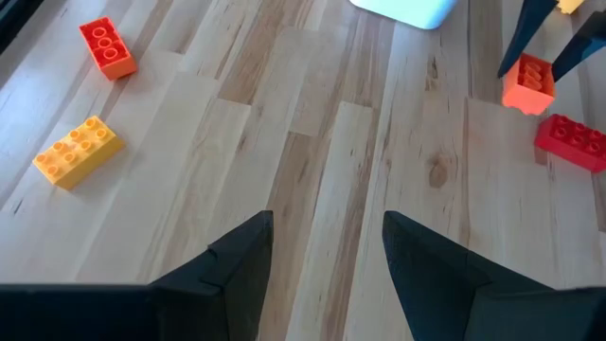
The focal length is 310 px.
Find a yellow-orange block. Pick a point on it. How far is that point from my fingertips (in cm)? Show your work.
Where the fingertips would meet: pixel (333, 227), depth: about 11.0 cm
Yellow-orange block: pixel (77, 154), depth: about 26.9 cm
Forward = object depth - fingertip depth = 26.9 - 11.0 = 15.9 cm
Right of the fingertips: about -21.2 cm
Down from the fingertips: about -3.5 cm
Distance = sqrt(forward^2 + right^2 + down^2) = sqrt(15.9^2 + (-21.2)^2 + (-3.5)^2) = 26.7 cm
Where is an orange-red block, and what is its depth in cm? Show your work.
Location: (116, 64)
Edges: (92, 56), (122, 41)
Size in pixels = sqrt((122 - 92)^2 + (56 - 41)^2) = 34 px
True size: about 3.3 cm
Depth = focal length * true size / size in pixels = 310 * 3.3 / 34 = 30.1 cm
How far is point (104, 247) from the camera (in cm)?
26.1
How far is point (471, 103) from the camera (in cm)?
33.8
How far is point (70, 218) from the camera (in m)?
0.269
